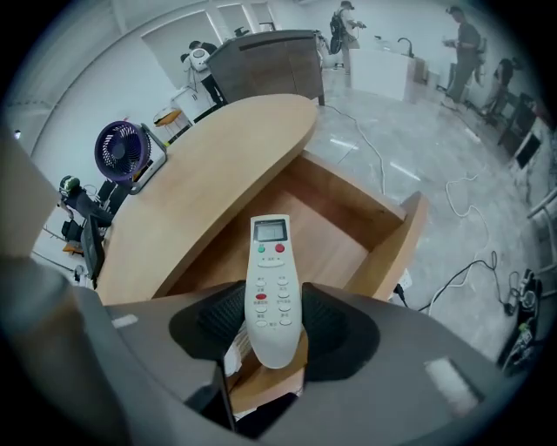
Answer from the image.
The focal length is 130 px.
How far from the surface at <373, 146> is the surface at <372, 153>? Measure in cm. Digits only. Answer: 8.1
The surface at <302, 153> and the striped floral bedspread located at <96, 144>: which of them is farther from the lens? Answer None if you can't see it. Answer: None
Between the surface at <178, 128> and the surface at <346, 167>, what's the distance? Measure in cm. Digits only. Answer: 340.8
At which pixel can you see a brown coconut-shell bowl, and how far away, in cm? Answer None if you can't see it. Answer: None
